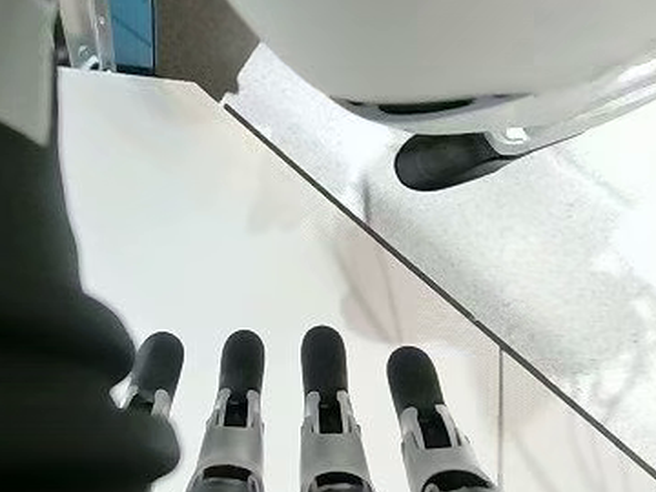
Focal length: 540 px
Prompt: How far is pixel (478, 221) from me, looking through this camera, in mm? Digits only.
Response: 647

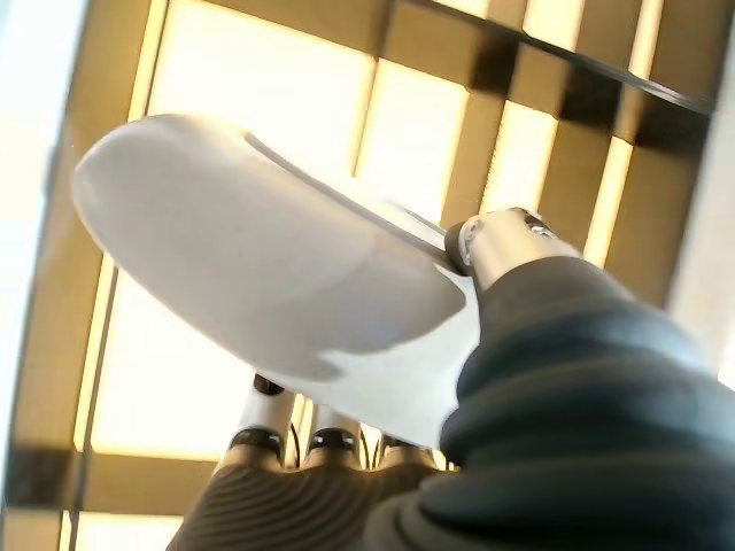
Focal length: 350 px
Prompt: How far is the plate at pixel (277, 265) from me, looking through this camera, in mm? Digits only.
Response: 84

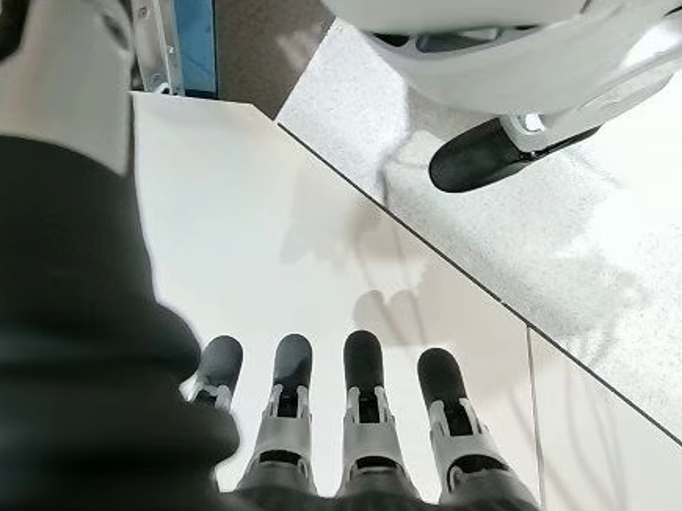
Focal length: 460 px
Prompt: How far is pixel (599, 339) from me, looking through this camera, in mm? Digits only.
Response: 607

